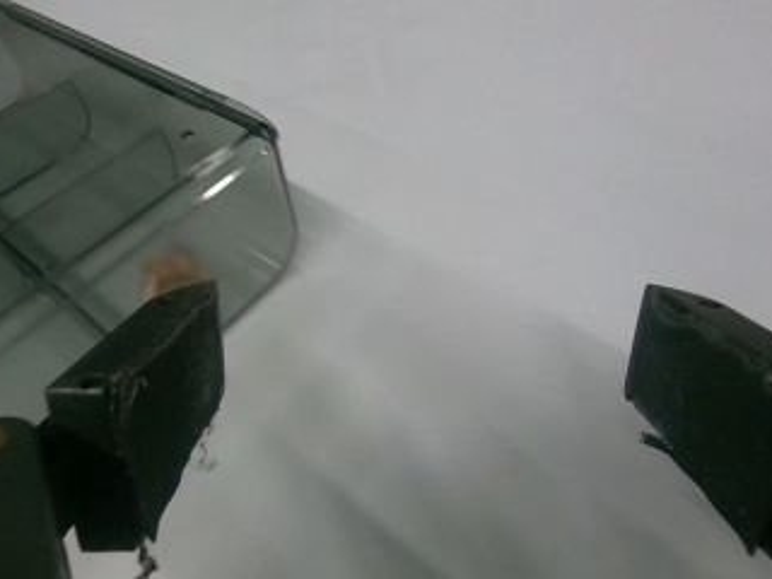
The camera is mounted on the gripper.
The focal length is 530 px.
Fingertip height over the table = 1.3 inches
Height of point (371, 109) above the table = 0.0 inches
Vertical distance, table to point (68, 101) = 0.7 inches
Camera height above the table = 4.9 inches
